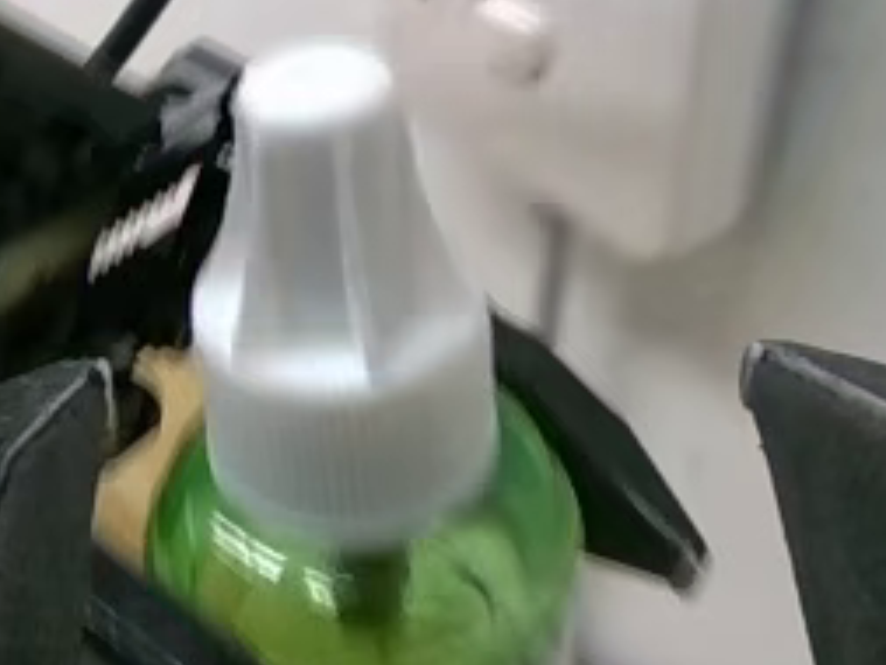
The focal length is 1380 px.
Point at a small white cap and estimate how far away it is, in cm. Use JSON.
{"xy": [341, 337], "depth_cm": 13.2}
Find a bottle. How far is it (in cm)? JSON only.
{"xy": [365, 512], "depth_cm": 13.7}
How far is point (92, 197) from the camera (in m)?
0.171
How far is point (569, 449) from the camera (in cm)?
16.7
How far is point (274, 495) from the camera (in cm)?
13.9
